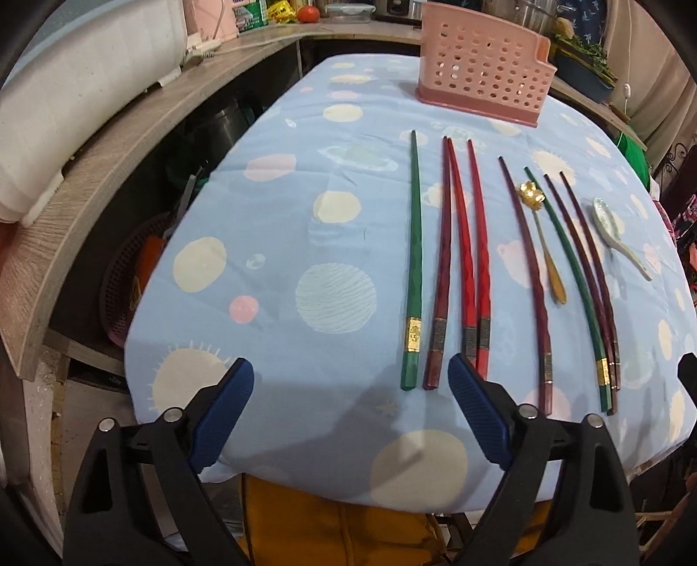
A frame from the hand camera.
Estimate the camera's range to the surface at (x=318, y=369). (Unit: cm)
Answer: 13.9 centimeters from the camera.
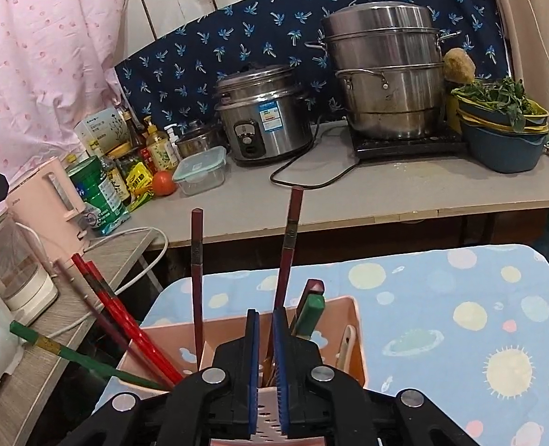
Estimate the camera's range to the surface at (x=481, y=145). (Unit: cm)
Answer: 49.0 centimeters from the camera.
